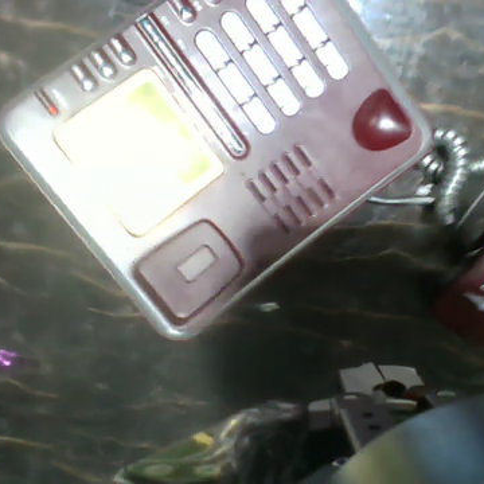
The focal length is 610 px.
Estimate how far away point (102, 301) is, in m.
0.432
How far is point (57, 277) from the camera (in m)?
0.429
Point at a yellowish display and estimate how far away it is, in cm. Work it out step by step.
Pixel: (131, 141)
Edge pixels: (98, 99), (178, 208)
Size in the image = √((178 - 98)² + (208 - 99)²) = 135 px
Real size ≈ 7.5 cm
Depth = focal length × real size / size in the image = 610 × 7.5 / 135 = 33.9 cm
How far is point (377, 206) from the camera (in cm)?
41.2
